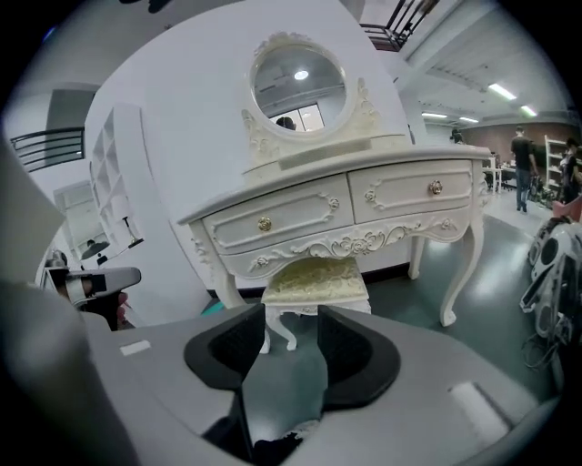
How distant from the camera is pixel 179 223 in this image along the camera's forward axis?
1.085 feet

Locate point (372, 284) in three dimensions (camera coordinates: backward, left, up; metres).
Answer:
(-0.804, -0.537, -0.319)

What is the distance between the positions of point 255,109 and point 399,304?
4.118 feet

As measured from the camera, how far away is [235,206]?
0.968 ft

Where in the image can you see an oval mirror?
[297, 80]

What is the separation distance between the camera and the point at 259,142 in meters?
0.56

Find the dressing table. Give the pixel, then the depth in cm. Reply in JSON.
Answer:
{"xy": [336, 214], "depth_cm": 29.8}

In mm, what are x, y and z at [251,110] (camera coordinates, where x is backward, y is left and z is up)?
(-497, 185, 588)

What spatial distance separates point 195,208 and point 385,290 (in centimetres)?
101.5

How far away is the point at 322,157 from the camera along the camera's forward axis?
48.9 centimetres

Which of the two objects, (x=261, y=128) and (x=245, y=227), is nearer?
(x=245, y=227)

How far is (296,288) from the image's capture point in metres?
0.42

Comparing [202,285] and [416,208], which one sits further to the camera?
[202,285]

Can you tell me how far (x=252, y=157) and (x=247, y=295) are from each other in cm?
98.0

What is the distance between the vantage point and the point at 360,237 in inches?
11.79

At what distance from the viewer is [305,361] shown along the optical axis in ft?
1.68

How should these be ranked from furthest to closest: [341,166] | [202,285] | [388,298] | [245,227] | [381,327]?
1. [202,285]
2. [388,298]
3. [245,227]
4. [341,166]
5. [381,327]

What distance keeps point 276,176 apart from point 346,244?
221 millimetres

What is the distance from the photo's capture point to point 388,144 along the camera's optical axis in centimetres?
39.9

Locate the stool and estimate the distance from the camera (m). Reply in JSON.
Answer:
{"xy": [315, 278], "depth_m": 0.434}
